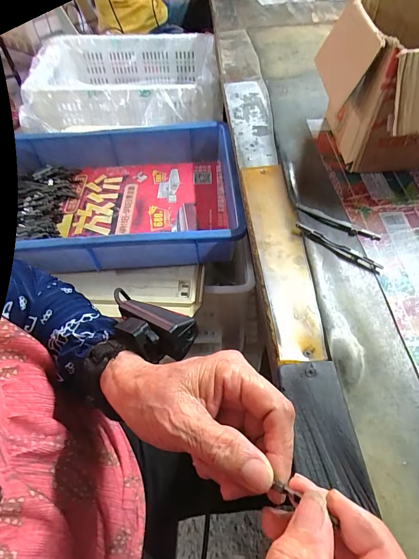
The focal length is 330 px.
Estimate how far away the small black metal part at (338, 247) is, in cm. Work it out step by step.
Edge pixels: (295, 225), (381, 270)
Actual span ≈ 10.7 cm
Apparent span = √((381 − 295)² + (270 − 225)²) = 97 px
Depth = focal length × actual span / apparent span = 330 × 10.7 / 97 = 36.4 cm
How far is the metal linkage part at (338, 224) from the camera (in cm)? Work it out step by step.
Edge pixels: (295, 206), (379, 241)
Actual span ≈ 10.8 cm
Apparent span = √((379 − 295)² + (241 − 206)²) = 91 px
Depth = focal length × actual span / apparent span = 330 × 10.8 / 91 = 39.2 cm
